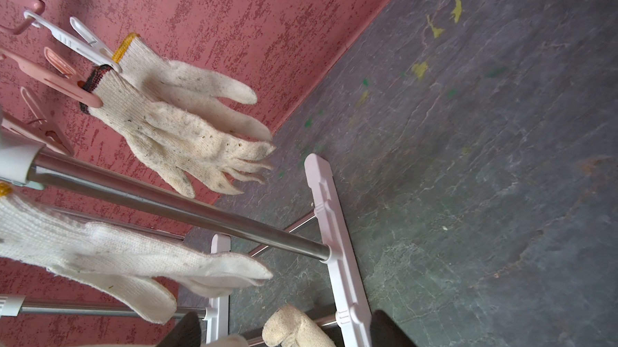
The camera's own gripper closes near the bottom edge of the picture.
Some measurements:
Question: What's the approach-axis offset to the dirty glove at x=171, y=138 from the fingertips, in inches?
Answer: 8.1

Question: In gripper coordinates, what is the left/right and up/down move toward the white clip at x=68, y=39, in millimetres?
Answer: left by 231, up by 115

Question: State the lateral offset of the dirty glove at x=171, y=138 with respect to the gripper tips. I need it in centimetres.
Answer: left by 13.4

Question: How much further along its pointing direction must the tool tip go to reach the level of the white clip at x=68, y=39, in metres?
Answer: 0.222

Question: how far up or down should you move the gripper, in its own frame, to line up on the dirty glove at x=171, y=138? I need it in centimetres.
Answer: up by 2.0

